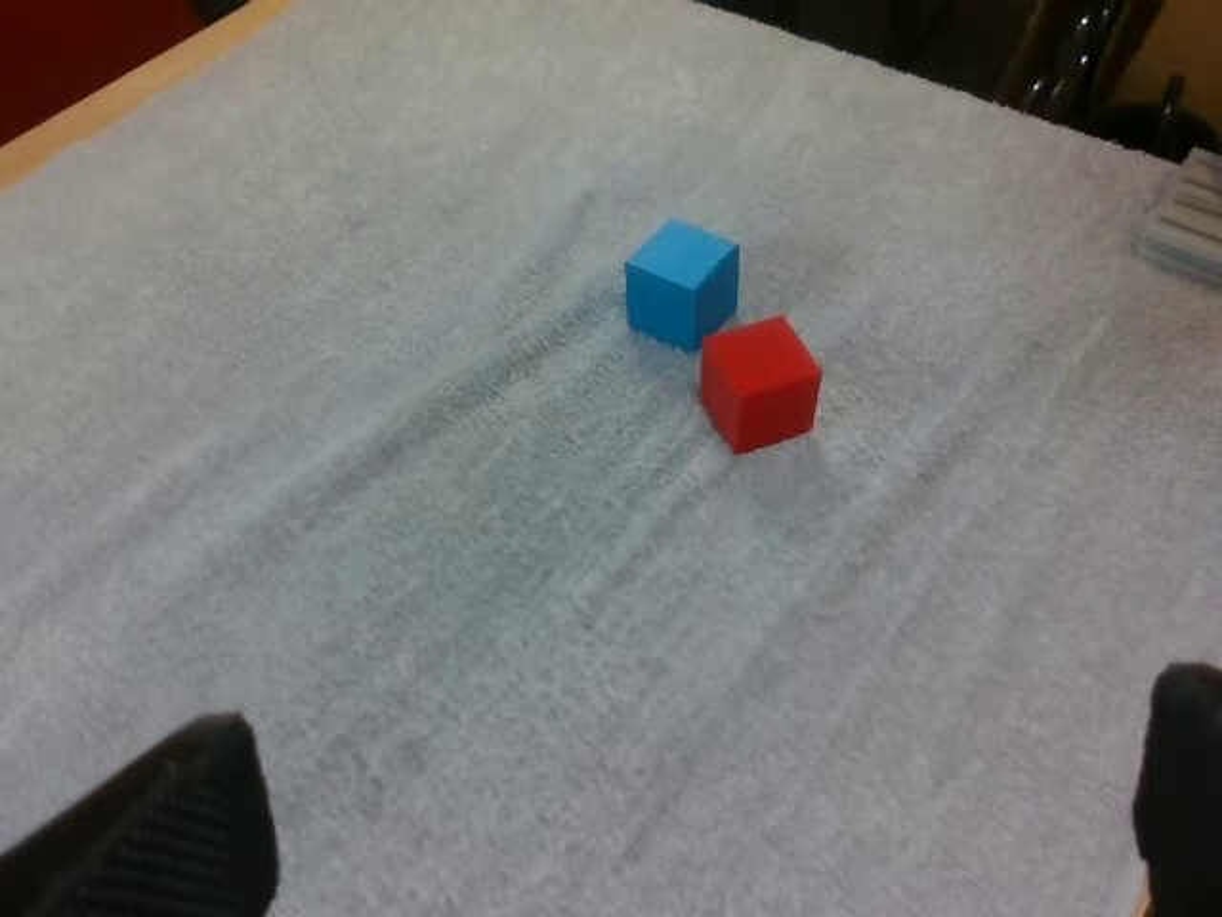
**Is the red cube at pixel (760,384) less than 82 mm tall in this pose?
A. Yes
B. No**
A

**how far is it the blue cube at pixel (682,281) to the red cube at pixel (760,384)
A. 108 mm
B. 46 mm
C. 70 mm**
C

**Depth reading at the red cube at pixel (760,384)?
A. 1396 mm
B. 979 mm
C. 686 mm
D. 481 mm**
D

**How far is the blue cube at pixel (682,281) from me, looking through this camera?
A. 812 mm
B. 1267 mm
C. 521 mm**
C

